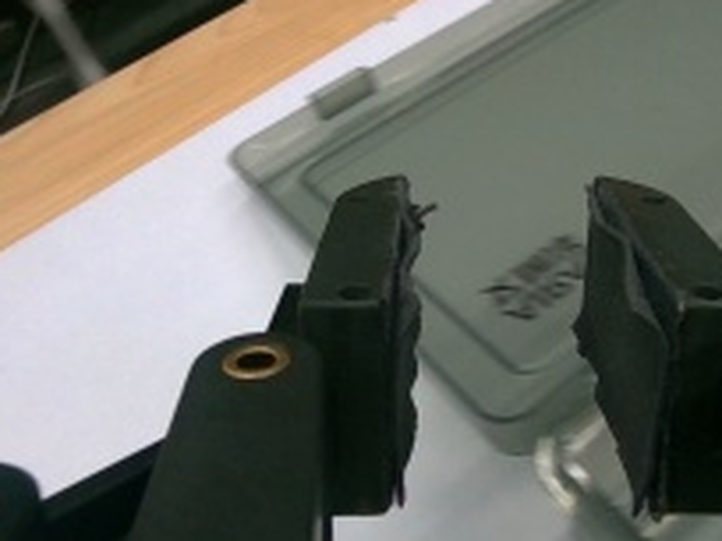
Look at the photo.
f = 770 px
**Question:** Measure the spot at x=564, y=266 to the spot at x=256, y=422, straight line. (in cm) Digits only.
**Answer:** 12.8

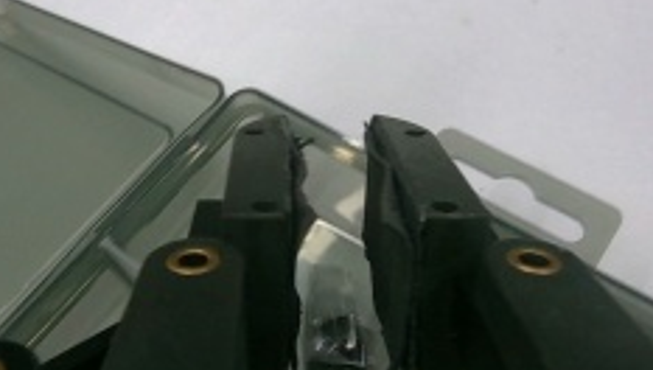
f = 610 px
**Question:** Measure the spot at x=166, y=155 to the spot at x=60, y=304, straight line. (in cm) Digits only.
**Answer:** 5.2

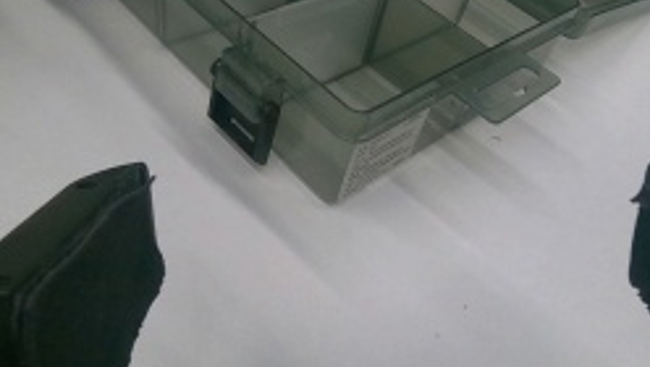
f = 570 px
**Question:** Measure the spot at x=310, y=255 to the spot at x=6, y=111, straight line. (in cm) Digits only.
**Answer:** 10.8

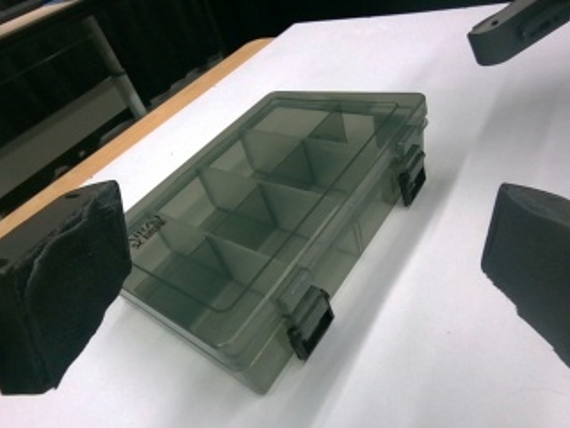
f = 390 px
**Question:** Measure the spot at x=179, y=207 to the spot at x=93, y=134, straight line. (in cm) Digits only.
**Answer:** 170.0

